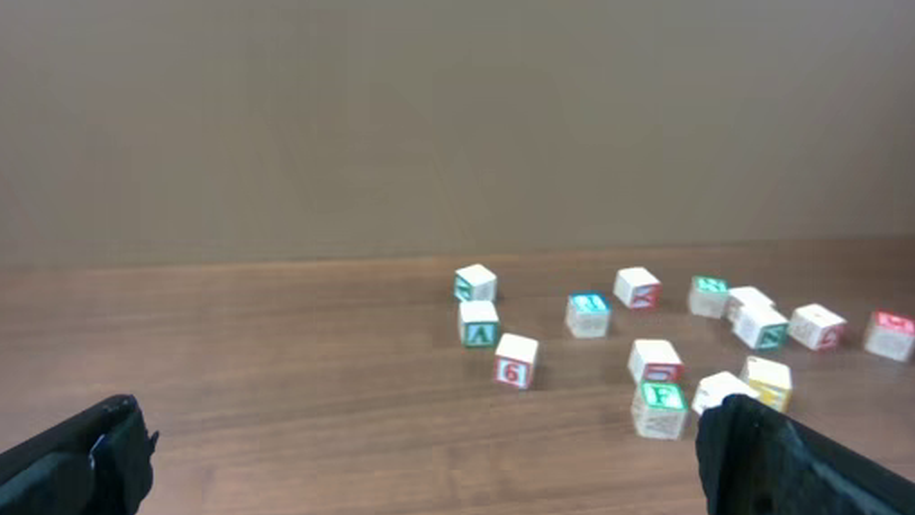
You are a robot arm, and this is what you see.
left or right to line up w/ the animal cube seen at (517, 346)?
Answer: right
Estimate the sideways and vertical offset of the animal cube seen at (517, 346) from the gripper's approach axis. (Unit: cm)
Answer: 6.9 right, 23.7 down
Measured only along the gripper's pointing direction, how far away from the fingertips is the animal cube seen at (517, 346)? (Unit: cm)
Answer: 32.0
